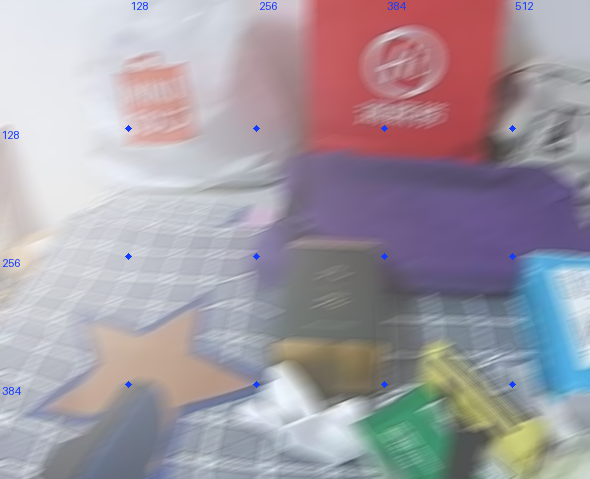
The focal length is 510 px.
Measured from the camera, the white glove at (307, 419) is 30.6 cm away.
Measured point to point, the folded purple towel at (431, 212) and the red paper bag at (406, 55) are 18.8 cm apart.
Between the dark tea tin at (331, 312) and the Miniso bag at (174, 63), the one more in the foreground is the dark tea tin.
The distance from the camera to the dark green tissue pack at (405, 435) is 28.3 cm.
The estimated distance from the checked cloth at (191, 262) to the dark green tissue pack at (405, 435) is 30.3 cm.
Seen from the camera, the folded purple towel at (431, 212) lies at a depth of 57.5 cm.
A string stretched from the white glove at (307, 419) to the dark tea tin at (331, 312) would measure 8.7 cm.
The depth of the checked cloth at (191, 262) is 51.6 cm.
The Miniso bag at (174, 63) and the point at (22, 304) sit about 28.7 cm from each other.
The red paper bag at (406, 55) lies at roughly 55.5 cm from the camera.
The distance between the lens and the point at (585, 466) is 25.3 cm.
